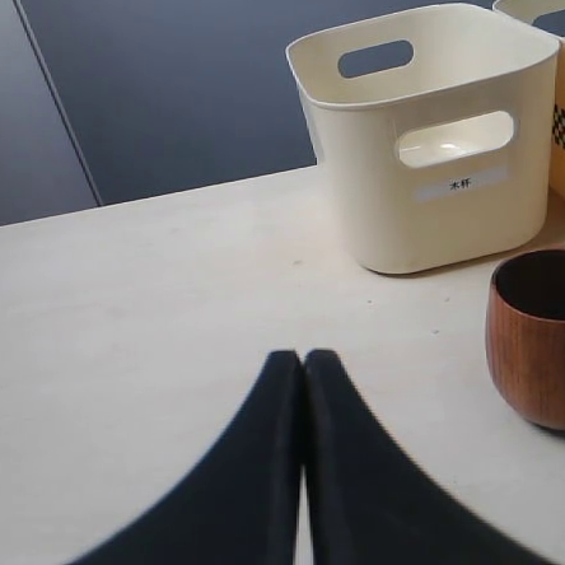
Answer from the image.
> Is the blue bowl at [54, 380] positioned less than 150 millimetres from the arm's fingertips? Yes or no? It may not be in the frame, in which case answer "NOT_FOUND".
NOT_FOUND
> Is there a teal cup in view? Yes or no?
No
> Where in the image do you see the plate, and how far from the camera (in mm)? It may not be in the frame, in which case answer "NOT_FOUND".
NOT_FOUND
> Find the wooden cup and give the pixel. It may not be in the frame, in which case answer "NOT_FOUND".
[563, 336]
